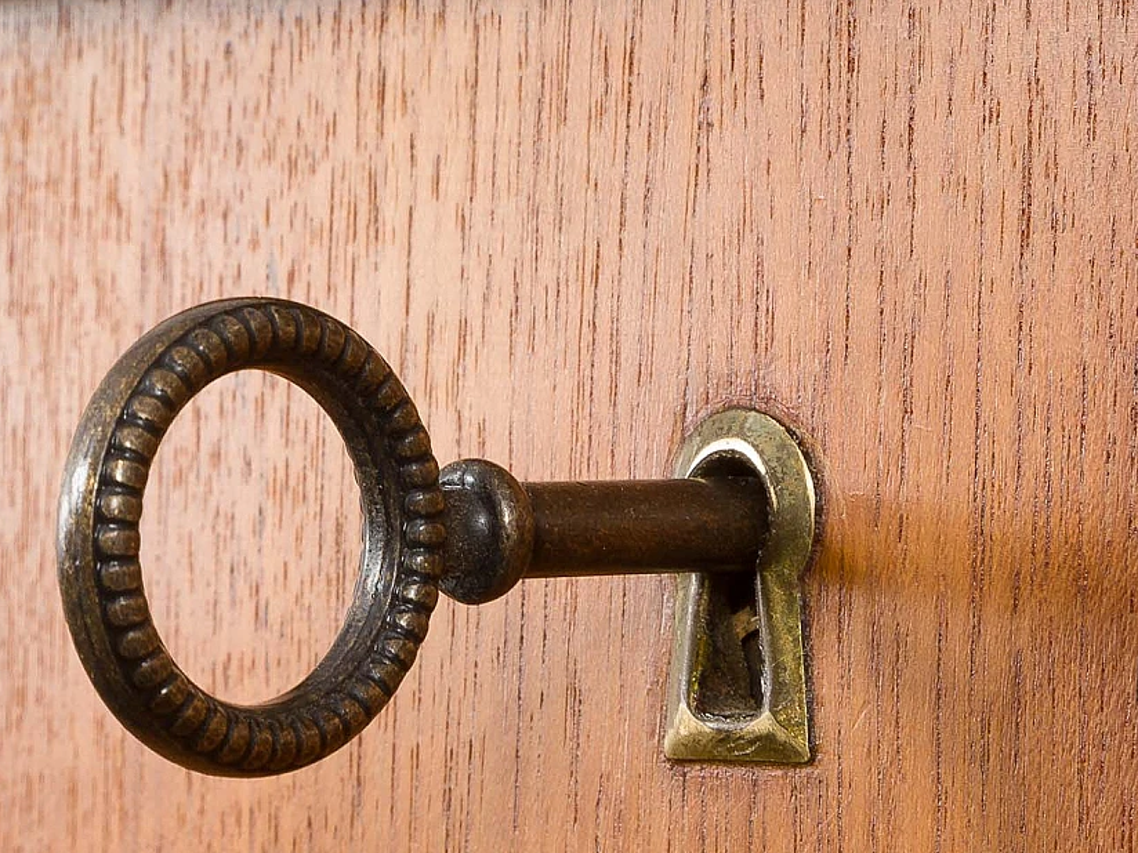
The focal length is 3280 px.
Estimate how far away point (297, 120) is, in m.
0.279
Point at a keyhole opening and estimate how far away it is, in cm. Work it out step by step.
Position in the image: (729, 632)
Edges: (728, 460), (732, 717)
Apparent size = sqrt((732 - 728)**2 + (717 - 460)**2) = 257 px
Actual size ~ 2.0 cm
Distance = focal length * actual size / apparent size = 3280 * 2.0 / 257 = 25.5 cm
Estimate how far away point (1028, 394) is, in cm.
24.5
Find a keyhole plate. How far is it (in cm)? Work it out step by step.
Position in the image: (736, 630)
Edges: (736, 763), (758, 414)
Apparent size = sqrt((758 - 736)**2 + (763 - 414)**2) = 350 px
Actual size ~ 2.8 cm
Distance = focal length * actual size / apparent size = 3280 * 2.8 / 350 = 26.2 cm
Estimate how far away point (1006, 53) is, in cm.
24.6
